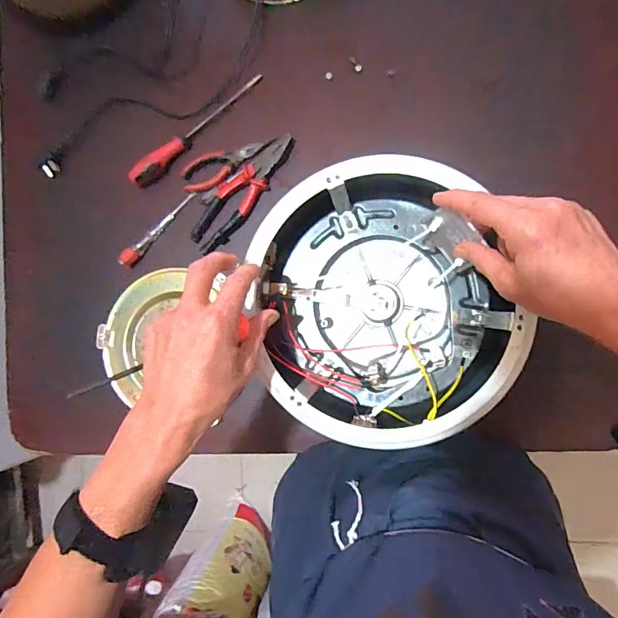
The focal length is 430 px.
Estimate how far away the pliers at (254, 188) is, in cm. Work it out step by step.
Edges: (286, 135), (201, 253)
Actual size across the view ≈ 21.6 cm
Apparent size = sqrt((286 - 201)^2 + (253 - 135)^2) = 145 px
Depth = focal length * actual size / apparent size = 430 * 21.6 / 145 = 64.1 cm
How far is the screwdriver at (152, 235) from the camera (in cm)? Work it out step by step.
Edges: (121, 265), (194, 192)
Actual size across the view ≈ 15.9 cm
Apparent size = sqrt((194 - 121)^2 + (265 - 192)^2) = 103 px
Depth = focal length * actual size / apparent size = 430 * 15.9 / 103 = 66.4 cm
